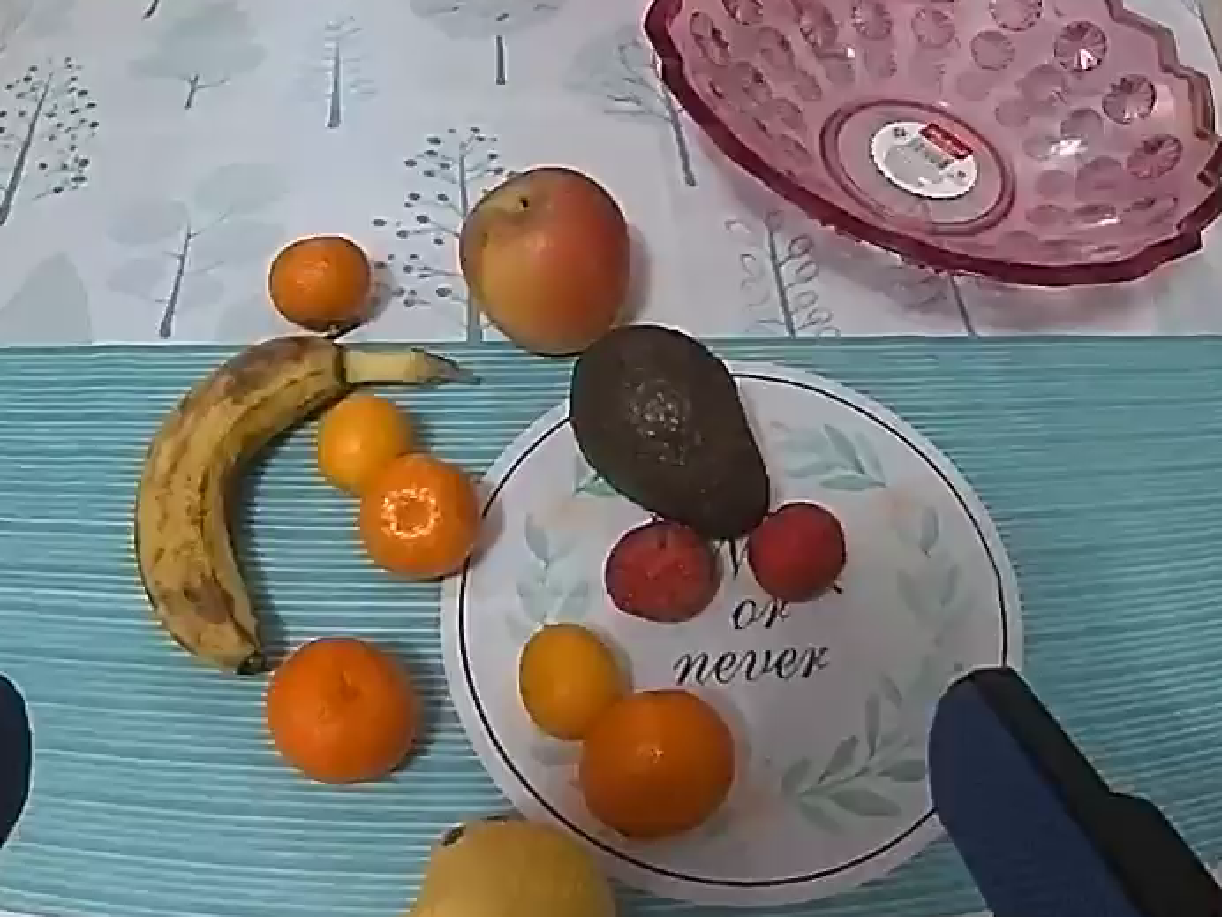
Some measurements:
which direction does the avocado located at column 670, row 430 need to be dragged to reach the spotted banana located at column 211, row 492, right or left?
Left
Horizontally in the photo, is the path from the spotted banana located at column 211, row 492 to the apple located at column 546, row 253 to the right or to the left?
Right
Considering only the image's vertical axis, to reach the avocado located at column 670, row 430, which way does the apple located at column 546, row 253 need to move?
Down
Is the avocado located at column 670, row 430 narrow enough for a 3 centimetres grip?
Nope
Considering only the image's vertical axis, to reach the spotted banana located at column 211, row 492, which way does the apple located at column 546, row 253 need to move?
Down
